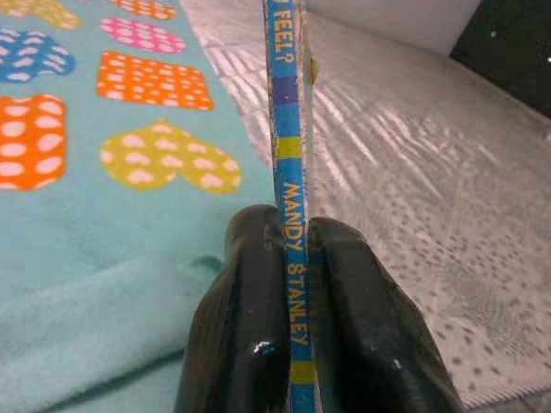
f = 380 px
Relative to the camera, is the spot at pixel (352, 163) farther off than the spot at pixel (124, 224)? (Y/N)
Y
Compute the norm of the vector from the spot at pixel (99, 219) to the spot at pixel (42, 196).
Straight line: 4.3 centimetres.
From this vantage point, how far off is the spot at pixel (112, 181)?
Close to 29.7 centimetres.
